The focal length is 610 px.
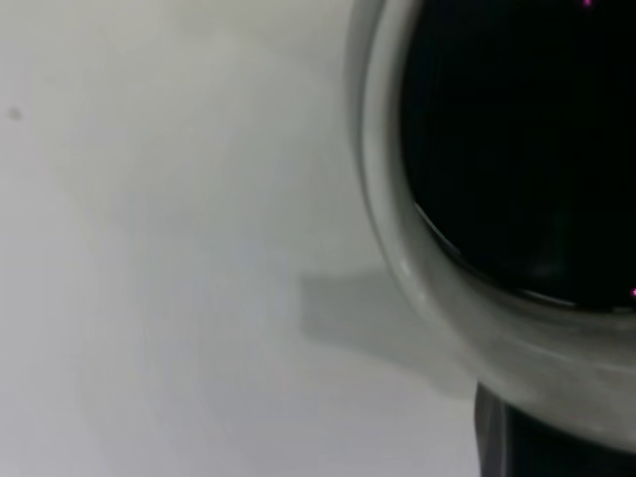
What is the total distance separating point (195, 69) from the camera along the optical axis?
0.623 ft

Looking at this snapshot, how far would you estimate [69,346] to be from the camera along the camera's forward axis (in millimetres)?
240

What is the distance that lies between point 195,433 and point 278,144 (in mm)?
122

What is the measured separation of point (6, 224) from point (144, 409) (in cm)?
8.8

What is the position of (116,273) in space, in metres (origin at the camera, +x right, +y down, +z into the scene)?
(-0.076, 0.010, 0.223)

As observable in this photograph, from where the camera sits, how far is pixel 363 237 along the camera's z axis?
0.195 meters

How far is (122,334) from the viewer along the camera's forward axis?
0.232 m

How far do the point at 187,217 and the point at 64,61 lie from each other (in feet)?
0.208

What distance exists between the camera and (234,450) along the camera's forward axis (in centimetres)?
23.8

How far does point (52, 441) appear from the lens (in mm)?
260

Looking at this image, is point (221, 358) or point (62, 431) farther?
point (62, 431)

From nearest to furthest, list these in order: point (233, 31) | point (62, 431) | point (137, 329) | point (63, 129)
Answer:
point (233, 31) → point (63, 129) → point (137, 329) → point (62, 431)

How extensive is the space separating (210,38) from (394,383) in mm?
128

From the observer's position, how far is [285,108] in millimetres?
187

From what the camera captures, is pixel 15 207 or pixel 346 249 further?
pixel 15 207

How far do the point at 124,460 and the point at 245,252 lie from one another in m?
0.113

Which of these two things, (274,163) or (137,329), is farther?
(137,329)

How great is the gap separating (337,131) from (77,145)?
0.300ft

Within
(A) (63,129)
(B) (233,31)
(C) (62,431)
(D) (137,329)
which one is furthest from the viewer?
(C) (62,431)

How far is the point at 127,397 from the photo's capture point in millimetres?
242

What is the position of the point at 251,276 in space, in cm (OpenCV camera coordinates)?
(-2.5, 1.1, 21.0)

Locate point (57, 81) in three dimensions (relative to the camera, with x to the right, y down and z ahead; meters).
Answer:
(-0.088, -0.054, 0.203)

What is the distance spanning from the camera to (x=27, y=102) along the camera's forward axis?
8.19 inches
